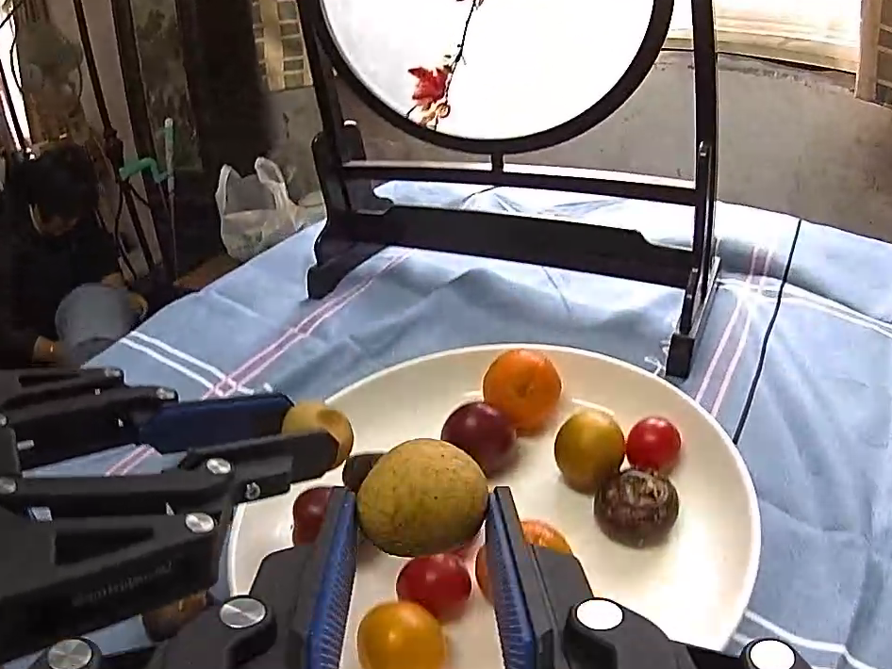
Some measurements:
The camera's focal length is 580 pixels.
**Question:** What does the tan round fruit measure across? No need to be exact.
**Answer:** 3 cm

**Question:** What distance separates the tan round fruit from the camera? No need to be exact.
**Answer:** 11 cm

